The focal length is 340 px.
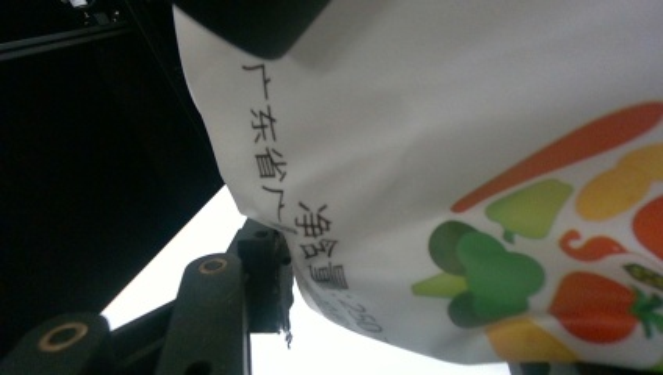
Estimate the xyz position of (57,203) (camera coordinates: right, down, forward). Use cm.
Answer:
(-70.8, 4.3, 87.2)

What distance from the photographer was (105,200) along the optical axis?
3.157 feet

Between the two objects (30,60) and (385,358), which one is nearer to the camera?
(385,358)

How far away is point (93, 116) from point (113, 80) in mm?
117

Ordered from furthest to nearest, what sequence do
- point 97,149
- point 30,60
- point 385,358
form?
point 97,149, point 30,60, point 385,358

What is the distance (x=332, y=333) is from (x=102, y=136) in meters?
0.985

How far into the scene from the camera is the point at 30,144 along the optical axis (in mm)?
829

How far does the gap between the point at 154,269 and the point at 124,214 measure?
724 mm

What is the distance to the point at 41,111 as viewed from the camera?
0.840m

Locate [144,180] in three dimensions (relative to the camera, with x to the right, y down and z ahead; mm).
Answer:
(-573, -21, 1042)

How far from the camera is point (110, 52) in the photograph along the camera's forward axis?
938mm

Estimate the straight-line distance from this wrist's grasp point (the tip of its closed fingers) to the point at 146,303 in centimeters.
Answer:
32.9

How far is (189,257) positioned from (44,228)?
2.351ft

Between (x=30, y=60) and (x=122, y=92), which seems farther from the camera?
(x=122, y=92)

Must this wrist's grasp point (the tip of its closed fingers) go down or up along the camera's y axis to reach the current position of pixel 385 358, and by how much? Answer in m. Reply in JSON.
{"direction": "down", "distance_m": 0.100}

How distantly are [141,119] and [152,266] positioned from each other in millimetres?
767

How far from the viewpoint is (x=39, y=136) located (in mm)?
842

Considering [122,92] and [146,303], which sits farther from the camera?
[122,92]

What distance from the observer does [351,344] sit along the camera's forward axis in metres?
0.227

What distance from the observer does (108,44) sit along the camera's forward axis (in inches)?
36.68

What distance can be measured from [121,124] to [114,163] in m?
0.115

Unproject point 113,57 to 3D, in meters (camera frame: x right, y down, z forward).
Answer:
(-0.608, -0.364, 0.943)

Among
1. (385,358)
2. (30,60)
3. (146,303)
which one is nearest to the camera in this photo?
(385,358)

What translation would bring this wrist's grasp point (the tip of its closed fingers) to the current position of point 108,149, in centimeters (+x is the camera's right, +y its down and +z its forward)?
(-64.1, -11.5, 84.8)

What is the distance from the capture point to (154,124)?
104.4 cm

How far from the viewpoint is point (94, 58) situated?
2.999 feet
